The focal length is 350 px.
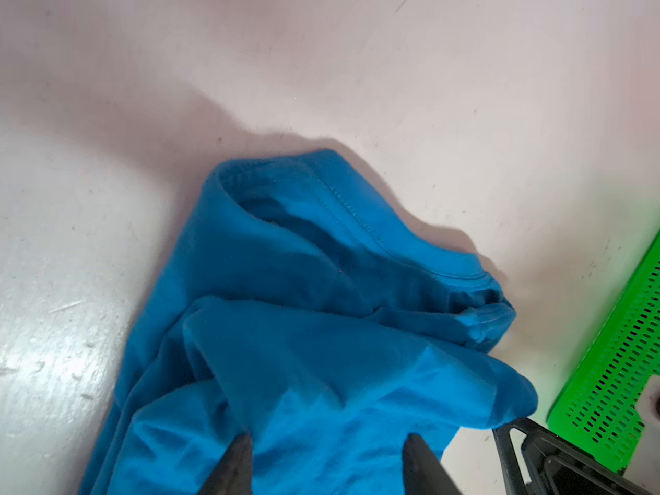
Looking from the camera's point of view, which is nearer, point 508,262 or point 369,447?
point 369,447

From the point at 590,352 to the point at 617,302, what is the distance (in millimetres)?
68

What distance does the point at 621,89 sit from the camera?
26.1cm

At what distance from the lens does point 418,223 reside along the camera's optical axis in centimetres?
19.5

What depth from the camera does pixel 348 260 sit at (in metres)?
0.165

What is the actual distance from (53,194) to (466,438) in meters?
0.380

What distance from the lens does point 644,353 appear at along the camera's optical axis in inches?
15.54

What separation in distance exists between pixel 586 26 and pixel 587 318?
1.020 feet

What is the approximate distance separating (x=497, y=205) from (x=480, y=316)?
6.8cm

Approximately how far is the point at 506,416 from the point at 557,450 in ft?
0.099

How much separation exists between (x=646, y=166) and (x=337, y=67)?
361 millimetres

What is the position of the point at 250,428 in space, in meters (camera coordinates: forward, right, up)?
(0.106, -0.024, -0.052)

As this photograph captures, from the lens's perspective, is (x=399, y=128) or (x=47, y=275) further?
(x=399, y=128)

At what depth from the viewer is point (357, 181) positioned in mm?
151

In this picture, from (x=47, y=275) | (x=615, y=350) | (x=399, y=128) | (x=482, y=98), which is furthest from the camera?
(x=615, y=350)

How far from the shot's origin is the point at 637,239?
398 mm

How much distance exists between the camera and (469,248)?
230mm

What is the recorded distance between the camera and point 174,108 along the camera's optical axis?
11.4 cm

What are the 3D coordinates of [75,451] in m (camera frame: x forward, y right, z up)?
(0.138, -0.102, -0.077)

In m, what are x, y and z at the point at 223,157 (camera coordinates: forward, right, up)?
(0.128, -0.038, 0.030)

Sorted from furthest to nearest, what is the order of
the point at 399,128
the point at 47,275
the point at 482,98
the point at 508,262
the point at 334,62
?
the point at 508,262 > the point at 482,98 > the point at 399,128 > the point at 334,62 > the point at 47,275

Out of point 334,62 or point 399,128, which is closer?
point 334,62

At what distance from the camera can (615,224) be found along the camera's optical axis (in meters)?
0.349
